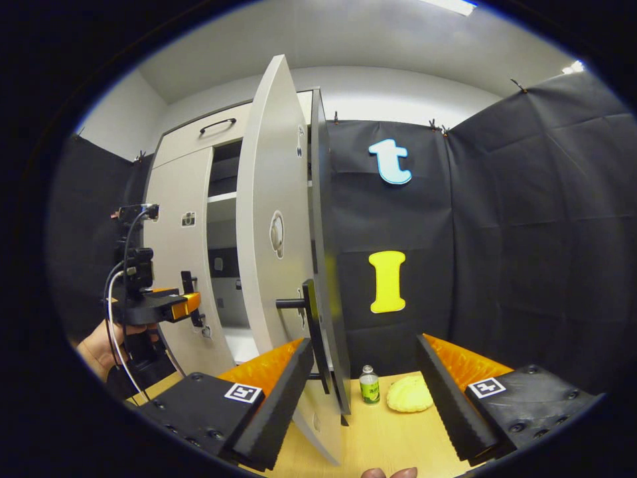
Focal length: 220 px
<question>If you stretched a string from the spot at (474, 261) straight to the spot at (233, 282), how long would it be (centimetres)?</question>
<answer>approximately 108.8 centimetres</answer>
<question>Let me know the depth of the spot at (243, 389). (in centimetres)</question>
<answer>approximately 6.9 centimetres</answer>
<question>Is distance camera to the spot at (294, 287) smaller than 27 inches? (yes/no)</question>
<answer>yes</answer>
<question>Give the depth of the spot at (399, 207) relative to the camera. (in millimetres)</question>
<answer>approximately 968 millimetres</answer>
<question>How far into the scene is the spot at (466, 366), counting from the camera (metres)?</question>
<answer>approximately 0.073 metres</answer>
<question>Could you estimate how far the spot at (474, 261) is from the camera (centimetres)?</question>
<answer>approximately 81.3 centimetres</answer>
